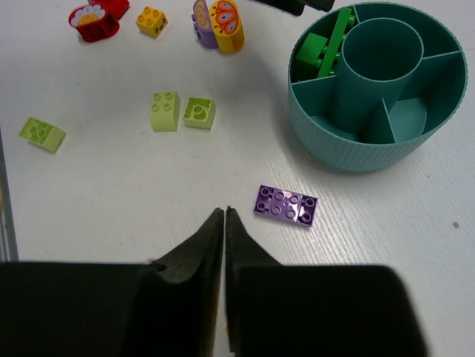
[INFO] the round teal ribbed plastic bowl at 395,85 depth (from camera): 23 centimeters
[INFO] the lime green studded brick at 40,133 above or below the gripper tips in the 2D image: above
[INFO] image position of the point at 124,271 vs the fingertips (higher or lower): lower
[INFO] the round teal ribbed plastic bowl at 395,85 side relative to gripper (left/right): right
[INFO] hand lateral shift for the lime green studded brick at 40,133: left: 26 centimeters
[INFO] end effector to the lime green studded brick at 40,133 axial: 22 centimeters
